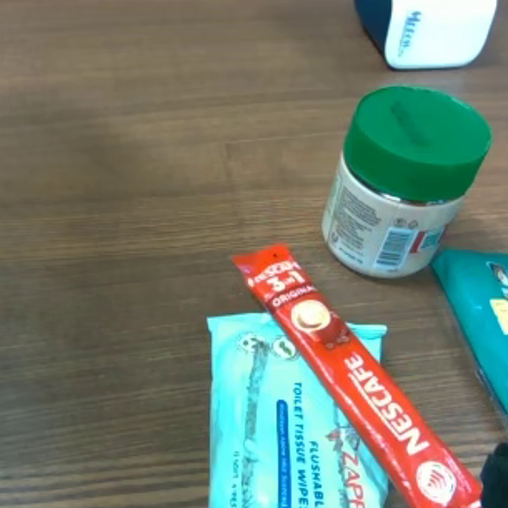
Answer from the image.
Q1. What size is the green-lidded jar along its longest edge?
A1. I'd put the green-lidded jar at 9.9 centimetres.

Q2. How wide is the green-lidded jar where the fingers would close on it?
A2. Roughly 6.1 centimetres.

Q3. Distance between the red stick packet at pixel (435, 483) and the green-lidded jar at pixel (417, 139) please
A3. Approximately 15.2 centimetres.

